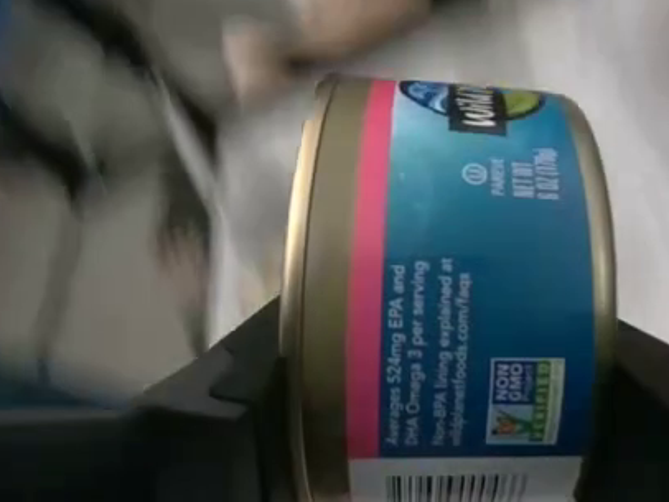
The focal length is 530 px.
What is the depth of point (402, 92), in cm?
8.9
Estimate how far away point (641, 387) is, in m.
0.065
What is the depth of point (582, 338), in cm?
6.9
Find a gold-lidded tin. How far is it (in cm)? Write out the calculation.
Pixel: (449, 180)
Endpoints: (284, 288), (613, 288)
Apparent span = 613 − 284 = 329 px
True span ≈ 4.5 cm
Depth = focal length × true span ÷ apparent span = 530 × 4.5 ÷ 329 = 7.2 cm
